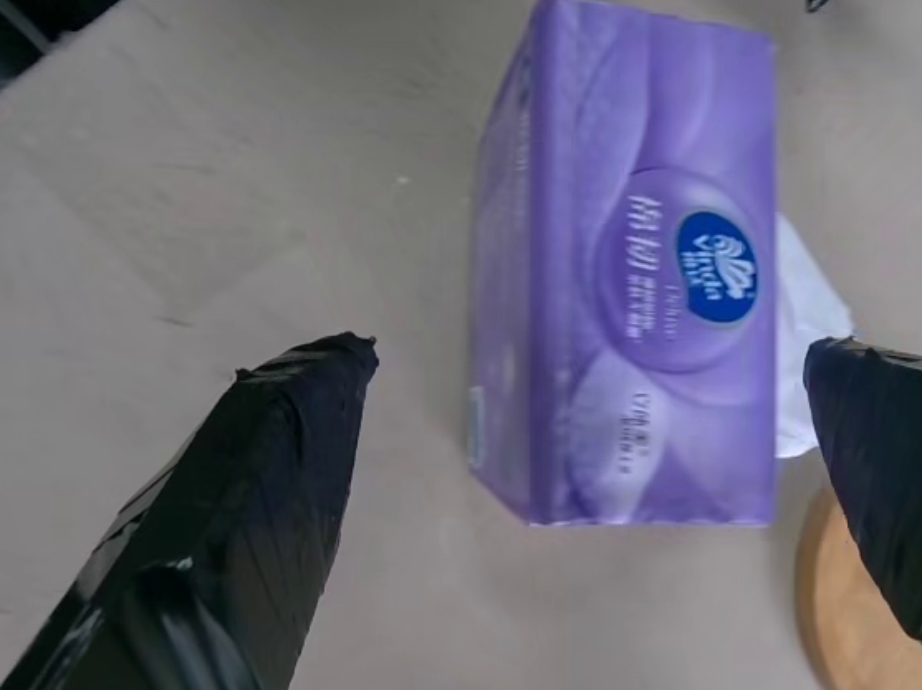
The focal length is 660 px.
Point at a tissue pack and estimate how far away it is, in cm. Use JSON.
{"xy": [623, 318], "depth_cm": 14.4}
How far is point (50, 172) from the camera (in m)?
0.210
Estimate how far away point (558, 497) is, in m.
0.138
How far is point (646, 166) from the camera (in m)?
0.150
